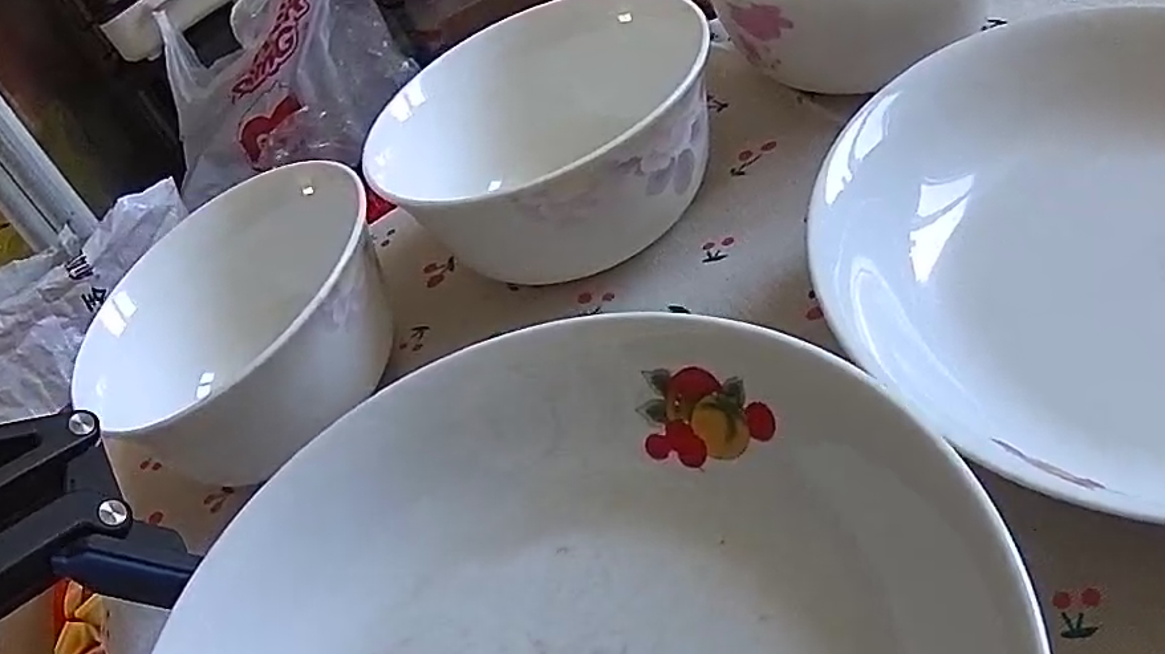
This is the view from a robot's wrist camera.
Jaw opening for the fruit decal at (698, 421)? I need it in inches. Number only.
0.6
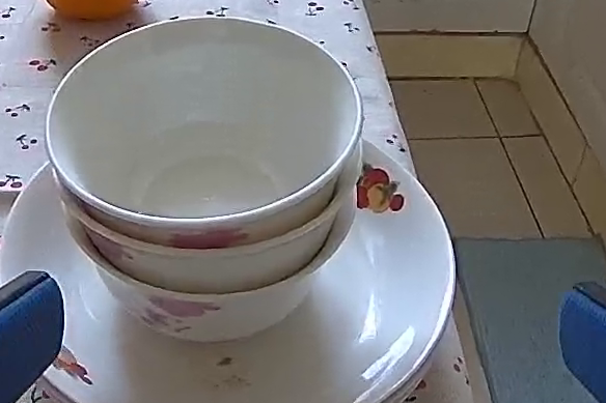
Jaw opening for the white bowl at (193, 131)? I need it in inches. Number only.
4.3
